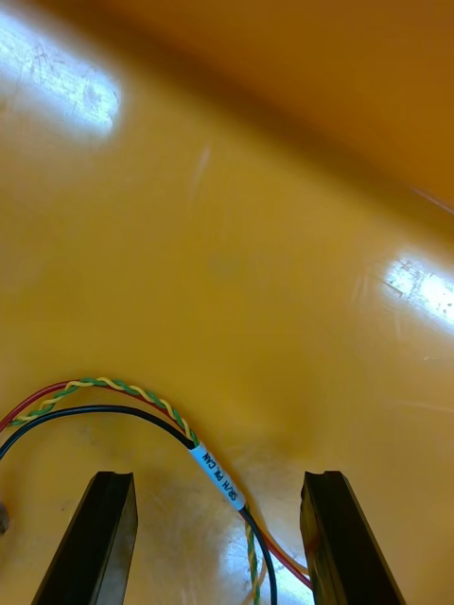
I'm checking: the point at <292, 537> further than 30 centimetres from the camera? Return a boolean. false
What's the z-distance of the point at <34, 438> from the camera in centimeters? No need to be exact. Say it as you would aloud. eleven centimetres
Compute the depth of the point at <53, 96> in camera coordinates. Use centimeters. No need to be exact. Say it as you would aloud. ten centimetres
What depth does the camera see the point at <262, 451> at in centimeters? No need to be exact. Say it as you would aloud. twelve centimetres
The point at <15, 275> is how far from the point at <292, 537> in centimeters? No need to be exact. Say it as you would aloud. twelve centimetres
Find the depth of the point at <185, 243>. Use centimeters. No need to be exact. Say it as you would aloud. eleven centimetres
